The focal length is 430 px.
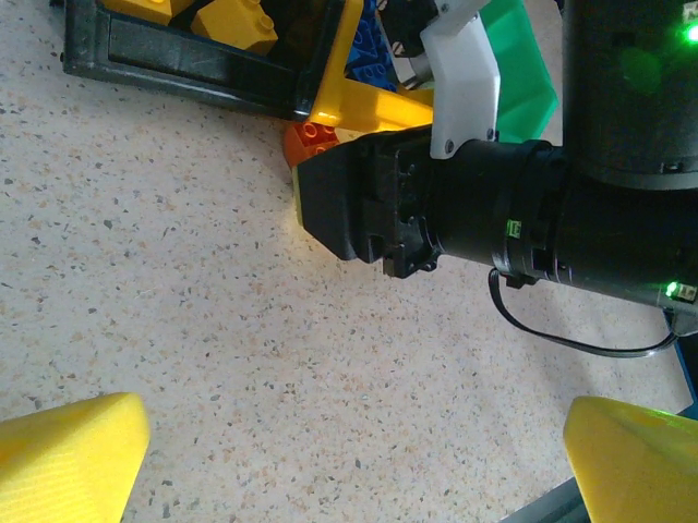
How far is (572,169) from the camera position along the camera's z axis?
15.0 centimetres

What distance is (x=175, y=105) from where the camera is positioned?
22.8 cm

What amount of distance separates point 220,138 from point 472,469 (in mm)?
266

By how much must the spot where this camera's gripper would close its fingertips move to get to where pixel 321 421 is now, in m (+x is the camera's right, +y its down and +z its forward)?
(-0.016, 0.051, 0.133)

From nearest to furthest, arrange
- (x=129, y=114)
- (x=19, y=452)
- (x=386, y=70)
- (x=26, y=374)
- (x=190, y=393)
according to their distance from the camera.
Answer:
(x=19, y=452)
(x=26, y=374)
(x=190, y=393)
(x=129, y=114)
(x=386, y=70)

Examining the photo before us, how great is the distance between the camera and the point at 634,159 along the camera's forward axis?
11.8 cm

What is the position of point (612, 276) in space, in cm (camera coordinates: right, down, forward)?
(9.2, 0.5, 14.7)

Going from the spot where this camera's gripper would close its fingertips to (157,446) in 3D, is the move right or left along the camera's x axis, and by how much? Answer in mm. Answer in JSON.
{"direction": "left", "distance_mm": 81}

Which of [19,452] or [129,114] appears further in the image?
[129,114]

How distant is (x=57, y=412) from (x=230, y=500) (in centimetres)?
13.2

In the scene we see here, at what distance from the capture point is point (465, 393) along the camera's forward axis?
0.992 ft

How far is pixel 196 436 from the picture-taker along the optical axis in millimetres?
186

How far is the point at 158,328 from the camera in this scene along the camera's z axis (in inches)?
7.47

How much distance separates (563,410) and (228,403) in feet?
1.025

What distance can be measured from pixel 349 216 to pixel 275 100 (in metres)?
0.079

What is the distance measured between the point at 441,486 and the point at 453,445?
0.091 ft

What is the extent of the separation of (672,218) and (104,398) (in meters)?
0.162

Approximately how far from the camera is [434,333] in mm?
302

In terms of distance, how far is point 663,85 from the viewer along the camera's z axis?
4.08 inches

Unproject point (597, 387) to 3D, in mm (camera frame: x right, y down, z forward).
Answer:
(253, 129, 429)

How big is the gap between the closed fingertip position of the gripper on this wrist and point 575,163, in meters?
0.106

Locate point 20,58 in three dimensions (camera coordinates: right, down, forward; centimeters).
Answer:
(-14.7, -9.0, 18.8)

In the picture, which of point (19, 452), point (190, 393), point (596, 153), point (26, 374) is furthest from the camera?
point (190, 393)

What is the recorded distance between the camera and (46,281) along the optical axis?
0.555 ft

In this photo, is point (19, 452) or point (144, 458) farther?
point (144, 458)

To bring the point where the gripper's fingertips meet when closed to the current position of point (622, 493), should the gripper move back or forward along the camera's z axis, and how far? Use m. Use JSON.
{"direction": "back", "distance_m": 0.018}

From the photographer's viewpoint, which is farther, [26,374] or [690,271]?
[26,374]
